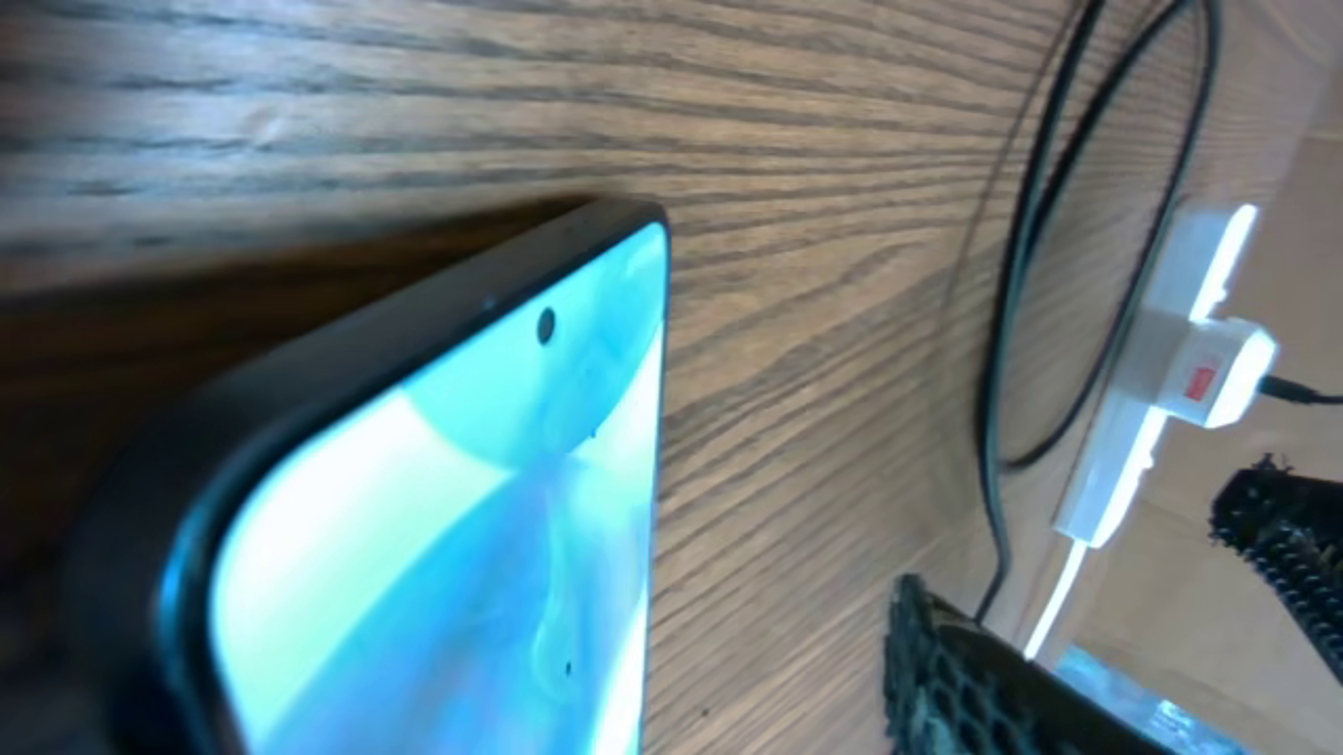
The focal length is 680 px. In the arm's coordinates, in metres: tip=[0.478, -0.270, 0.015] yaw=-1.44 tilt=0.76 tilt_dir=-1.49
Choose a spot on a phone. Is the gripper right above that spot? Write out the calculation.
Phone: pixel (361, 556)
Where the gripper would land: (614, 575)
Gap right in the picture: about -0.036 m
Gap up in the picture: about 0.035 m
Picture right, in the arm's axes = (cos(yaw), sin(yaw)) = (cos(-1.44), sin(-1.44)) = (0.130, -0.991)
Picture up, in the arm's axes = (-sin(yaw), cos(yaw)) = (0.991, 0.130)
Move = gap right * picture right + gap up * picture up = -0.036 * (0.130, -0.991) + 0.035 * (0.991, 0.130) = (0.030, 0.040) m
Target = tip + move = (0.478, -0.270) + (0.030, 0.040) = (0.508, -0.230) m
Distance to move = sqrt(0.030^2 + 0.040^2) = 0.050 m
Lined up (within 0.02 m)? 0.050 >= 0.02, so no
